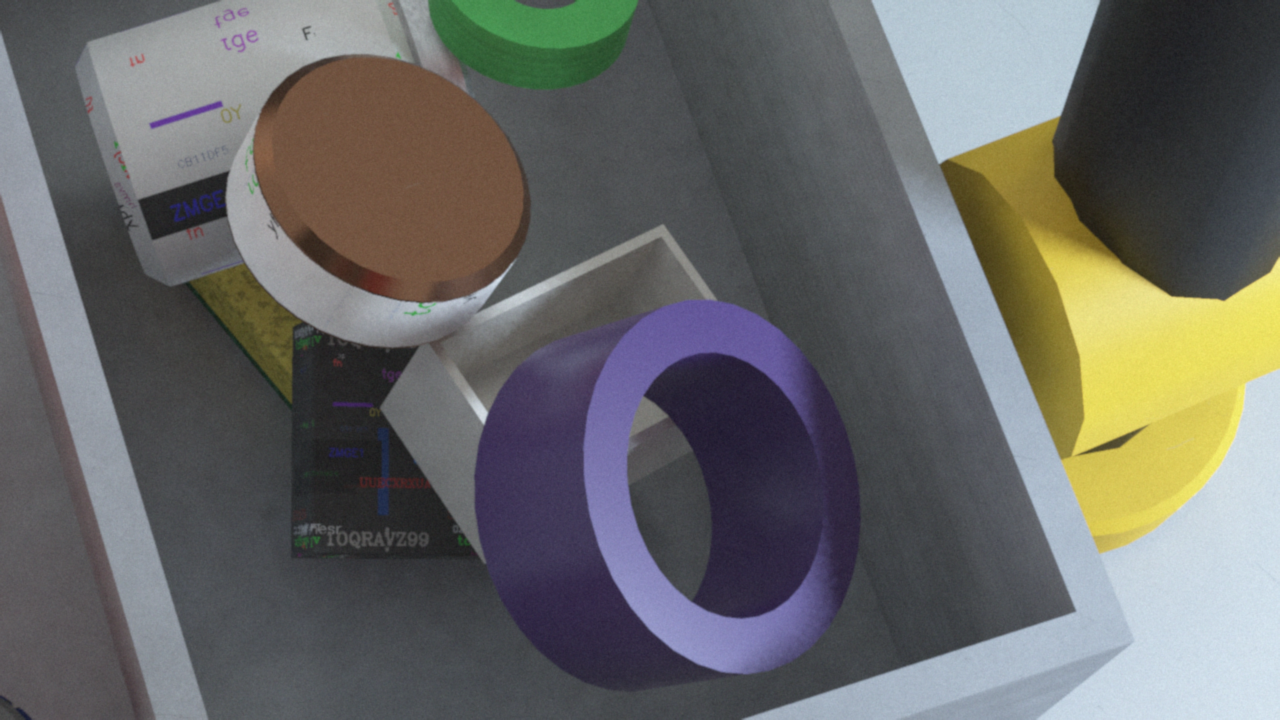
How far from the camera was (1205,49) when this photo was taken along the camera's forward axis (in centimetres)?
69.1

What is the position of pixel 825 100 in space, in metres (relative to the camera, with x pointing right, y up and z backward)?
(0.057, 0.080, -0.822)

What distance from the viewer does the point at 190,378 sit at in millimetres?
902

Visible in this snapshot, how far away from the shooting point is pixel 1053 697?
79.3cm

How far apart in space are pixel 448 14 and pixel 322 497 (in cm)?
15.6

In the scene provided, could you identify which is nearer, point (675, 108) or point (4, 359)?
point (4, 359)

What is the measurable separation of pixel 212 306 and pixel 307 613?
109mm

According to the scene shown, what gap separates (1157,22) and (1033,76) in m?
0.29

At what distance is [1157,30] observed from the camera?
0.70m

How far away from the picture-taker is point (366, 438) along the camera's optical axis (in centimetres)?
84.4

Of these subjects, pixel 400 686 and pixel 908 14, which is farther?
pixel 908 14

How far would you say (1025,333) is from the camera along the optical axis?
0.81m

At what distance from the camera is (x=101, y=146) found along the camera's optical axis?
2.657 feet

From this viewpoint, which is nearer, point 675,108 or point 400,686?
point 400,686

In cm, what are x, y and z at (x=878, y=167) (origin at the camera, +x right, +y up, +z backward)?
(7.1, 5.7, -79.3)

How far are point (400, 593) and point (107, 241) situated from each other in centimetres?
15.9

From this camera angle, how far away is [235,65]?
0.81 m
